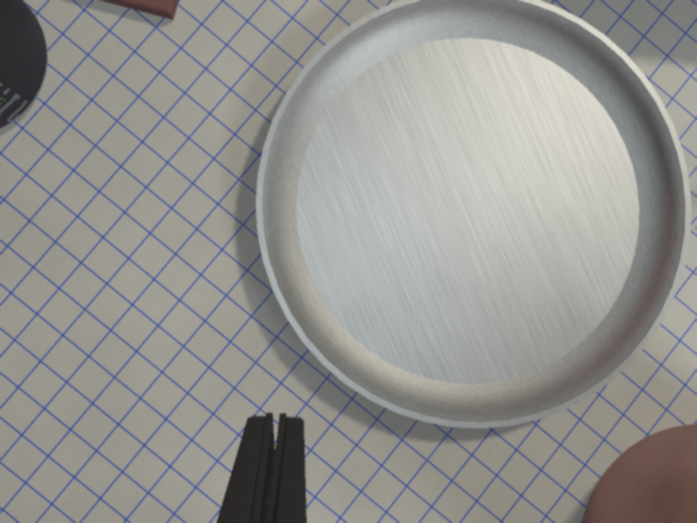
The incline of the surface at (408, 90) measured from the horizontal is 0°.
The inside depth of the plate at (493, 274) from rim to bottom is 0.4 inches.
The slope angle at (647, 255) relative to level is 29°.
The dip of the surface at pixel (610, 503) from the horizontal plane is 90°.
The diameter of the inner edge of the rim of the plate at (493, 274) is 5.5 inches.
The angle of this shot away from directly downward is 4°.
